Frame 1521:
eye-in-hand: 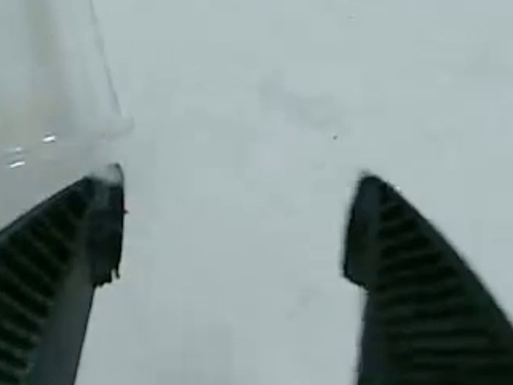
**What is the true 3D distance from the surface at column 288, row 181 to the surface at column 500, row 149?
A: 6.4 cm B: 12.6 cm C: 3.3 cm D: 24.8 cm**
A: 6.4 cm

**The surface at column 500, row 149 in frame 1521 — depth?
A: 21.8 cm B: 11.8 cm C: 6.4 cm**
A: 21.8 cm

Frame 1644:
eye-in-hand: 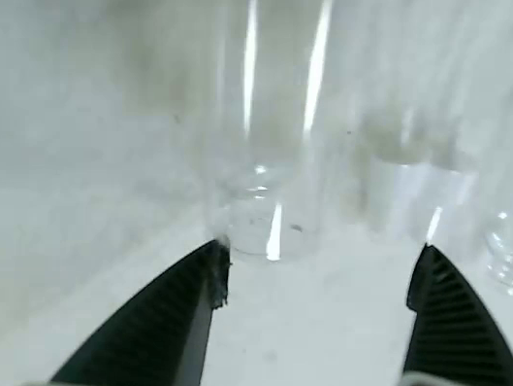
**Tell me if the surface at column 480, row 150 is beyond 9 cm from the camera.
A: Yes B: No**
A: Yes

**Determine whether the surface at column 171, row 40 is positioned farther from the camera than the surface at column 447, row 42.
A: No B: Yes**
A: No

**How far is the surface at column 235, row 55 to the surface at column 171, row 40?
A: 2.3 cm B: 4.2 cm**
A: 2.3 cm

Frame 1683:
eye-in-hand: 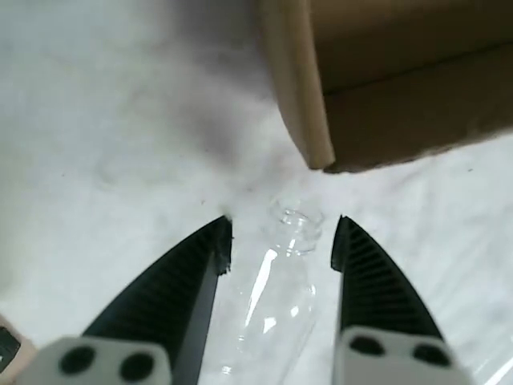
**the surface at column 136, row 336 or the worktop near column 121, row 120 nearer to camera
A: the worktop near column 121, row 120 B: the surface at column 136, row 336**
B: the surface at column 136, row 336

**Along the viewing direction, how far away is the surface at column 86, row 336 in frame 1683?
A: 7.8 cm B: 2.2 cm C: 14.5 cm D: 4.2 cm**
A: 7.8 cm

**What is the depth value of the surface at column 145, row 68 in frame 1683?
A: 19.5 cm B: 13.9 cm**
B: 13.9 cm

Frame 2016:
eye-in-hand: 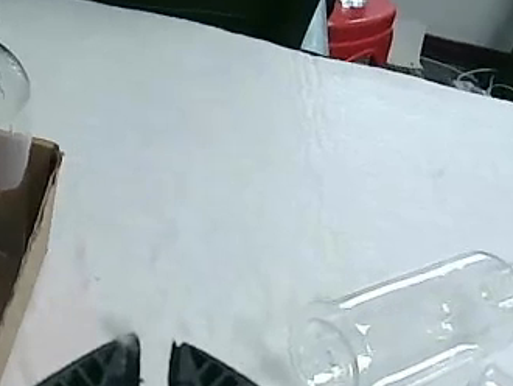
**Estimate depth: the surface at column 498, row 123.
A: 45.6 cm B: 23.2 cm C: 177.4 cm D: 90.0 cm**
A: 45.6 cm

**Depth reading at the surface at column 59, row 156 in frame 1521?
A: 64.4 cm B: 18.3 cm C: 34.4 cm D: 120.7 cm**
B: 18.3 cm

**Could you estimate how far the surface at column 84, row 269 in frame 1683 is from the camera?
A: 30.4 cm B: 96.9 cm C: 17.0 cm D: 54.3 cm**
C: 17.0 cm

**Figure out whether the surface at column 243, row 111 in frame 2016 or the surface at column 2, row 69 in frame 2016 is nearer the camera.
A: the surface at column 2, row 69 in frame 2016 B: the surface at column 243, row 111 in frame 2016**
A: the surface at column 2, row 69 in frame 2016

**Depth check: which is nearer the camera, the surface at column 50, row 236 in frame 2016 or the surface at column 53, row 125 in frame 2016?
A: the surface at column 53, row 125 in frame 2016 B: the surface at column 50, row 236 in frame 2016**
B: the surface at column 50, row 236 in frame 2016

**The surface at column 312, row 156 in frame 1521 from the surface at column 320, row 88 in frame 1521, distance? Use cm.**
1.9 cm

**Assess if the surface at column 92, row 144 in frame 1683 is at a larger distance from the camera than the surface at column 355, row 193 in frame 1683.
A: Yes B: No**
B: No

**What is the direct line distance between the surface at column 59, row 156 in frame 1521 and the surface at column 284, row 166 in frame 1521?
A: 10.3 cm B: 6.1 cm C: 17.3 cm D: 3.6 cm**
B: 6.1 cm

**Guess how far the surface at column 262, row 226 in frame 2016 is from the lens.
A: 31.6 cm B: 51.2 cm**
A: 31.6 cm

